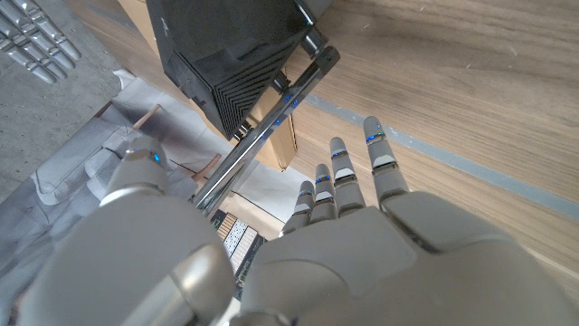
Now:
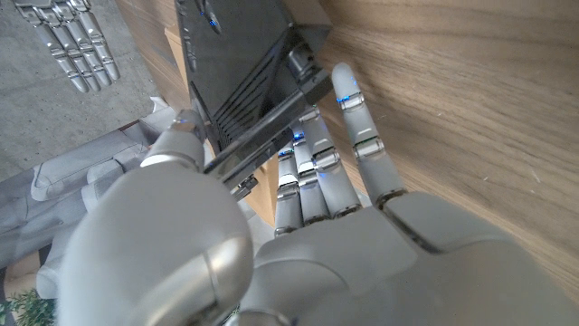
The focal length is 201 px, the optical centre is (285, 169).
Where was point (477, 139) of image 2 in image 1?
[459, 26]
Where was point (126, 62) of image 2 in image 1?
[70, 36]
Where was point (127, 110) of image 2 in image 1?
[94, 94]
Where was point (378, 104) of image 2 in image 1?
[360, 14]
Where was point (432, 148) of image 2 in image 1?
[417, 47]
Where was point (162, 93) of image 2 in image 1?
[124, 64]
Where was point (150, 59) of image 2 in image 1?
[96, 25]
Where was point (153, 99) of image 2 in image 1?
[116, 73]
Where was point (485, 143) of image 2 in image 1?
[467, 29]
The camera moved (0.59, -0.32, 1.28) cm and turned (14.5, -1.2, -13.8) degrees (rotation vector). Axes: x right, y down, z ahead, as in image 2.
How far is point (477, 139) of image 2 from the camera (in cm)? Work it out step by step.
Same point in image 1: (459, 26)
Lens distortion: small, but non-square pixels can throw off triangulation
Estimated depth: about 13.2 cm
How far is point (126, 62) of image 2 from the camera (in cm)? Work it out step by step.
Same point in image 1: (70, 36)
Lens distortion: small, but non-square pixels can throw off triangulation
Estimated depth: about 85.2 cm
